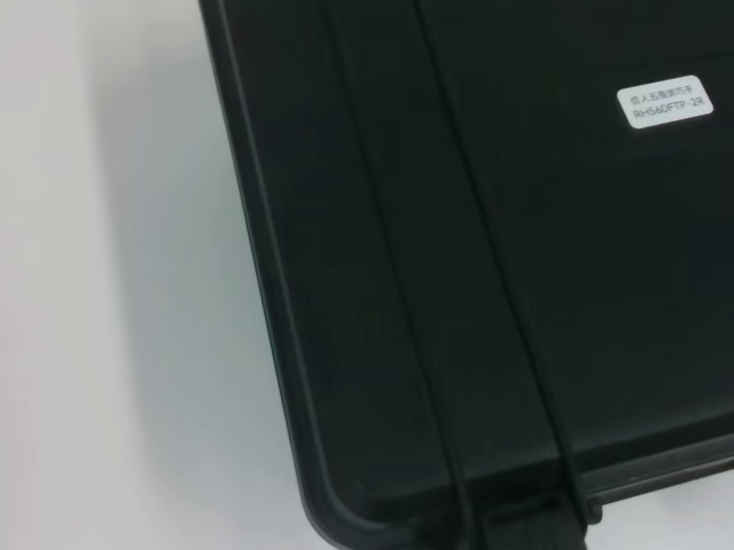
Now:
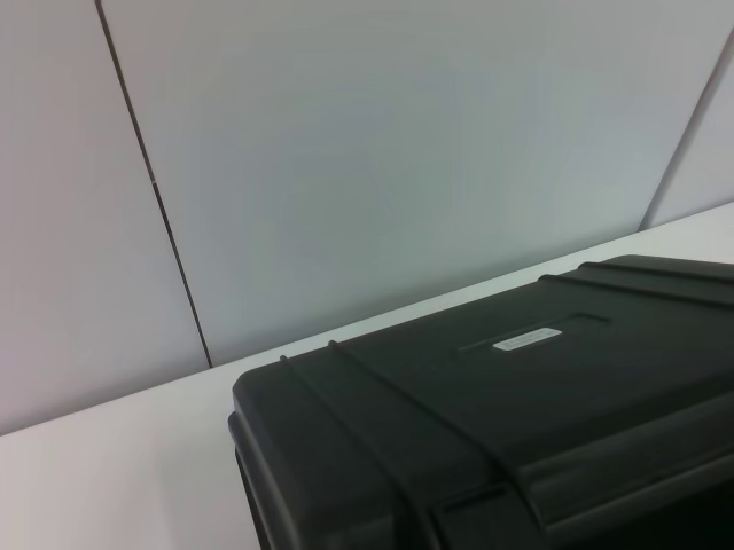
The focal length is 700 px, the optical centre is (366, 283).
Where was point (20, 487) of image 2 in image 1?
out of view
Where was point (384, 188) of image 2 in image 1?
out of view
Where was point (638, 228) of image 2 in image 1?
out of view
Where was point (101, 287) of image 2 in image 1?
out of view
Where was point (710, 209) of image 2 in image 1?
out of view
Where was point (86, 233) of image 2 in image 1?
out of view
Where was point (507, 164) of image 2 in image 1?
out of view
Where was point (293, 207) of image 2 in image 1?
out of view
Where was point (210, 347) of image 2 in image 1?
out of view
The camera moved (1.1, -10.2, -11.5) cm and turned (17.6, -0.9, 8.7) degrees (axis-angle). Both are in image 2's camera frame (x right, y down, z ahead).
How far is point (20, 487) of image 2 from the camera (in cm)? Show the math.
In image 1: out of view, so can't triangulate
Estimated depth ≈ 44.1 cm
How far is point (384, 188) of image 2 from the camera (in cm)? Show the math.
In image 1: out of view, so can't triangulate
Estimated depth ≈ 44.5 cm
